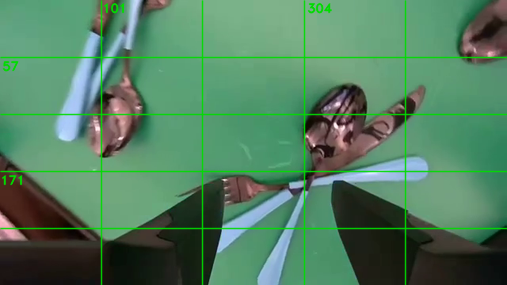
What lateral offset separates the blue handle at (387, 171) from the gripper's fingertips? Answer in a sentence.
Measured left/right from the fingertips, the blue handle at (387, 171) sits 0.095 m to the right.
